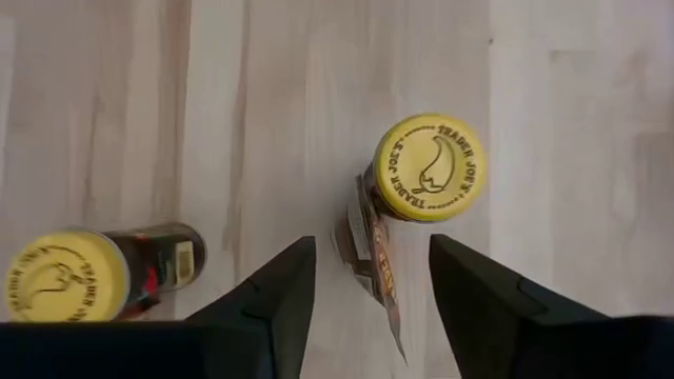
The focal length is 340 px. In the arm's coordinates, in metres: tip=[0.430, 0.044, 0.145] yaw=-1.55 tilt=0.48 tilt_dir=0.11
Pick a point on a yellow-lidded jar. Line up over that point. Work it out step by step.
Yellow-lidded jar: at (430, 166)
Spot straight below the gripper: (367, 243)
Gap right in the image ≈ 0.028 m
Gap up in the image ≈ 0.034 m
Image right, in the arm's axes = (cos(yaw), sin(yaw)) = (cos(-1.55), sin(-1.55)) = (0.021, -1.000)
Image up, in the arm's axes = (-sin(yaw), cos(yaw)) = (1.000, 0.021)
Move = gap right · image right + gap up · image up = 0.028 · (0.021, -1.000) + 0.034 · (1.000, 0.021) = (0.035, -0.027) m
Target = tip + move = (0.430, 0.044) + (0.035, -0.027) = (0.465, 0.017) m
Distance to move = √(0.035² + (-0.027)²) = 0.044 m
Lined up before moving (within 0.02 m)? 0.044 ≥ 0.02, so no
